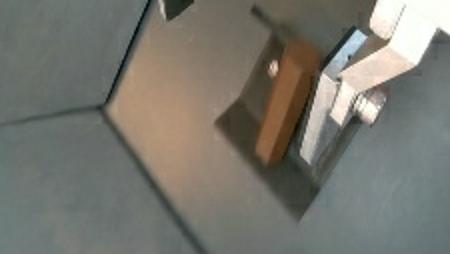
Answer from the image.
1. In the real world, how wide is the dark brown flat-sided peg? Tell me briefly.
Around 1.2 inches across.
